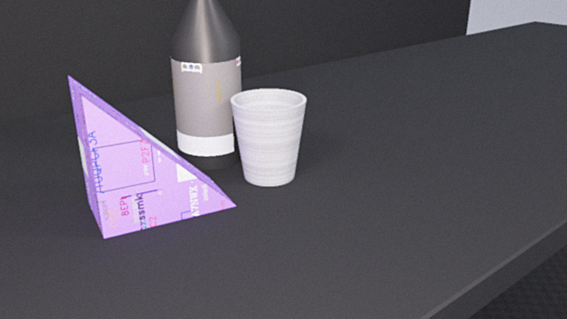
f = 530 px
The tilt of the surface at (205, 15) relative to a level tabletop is 60 deg.
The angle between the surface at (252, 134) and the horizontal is 82 deg.
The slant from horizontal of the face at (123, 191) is 90 deg.
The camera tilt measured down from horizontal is 23 deg.
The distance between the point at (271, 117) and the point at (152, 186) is 115 mm.
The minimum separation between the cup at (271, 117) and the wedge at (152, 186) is 29 mm.
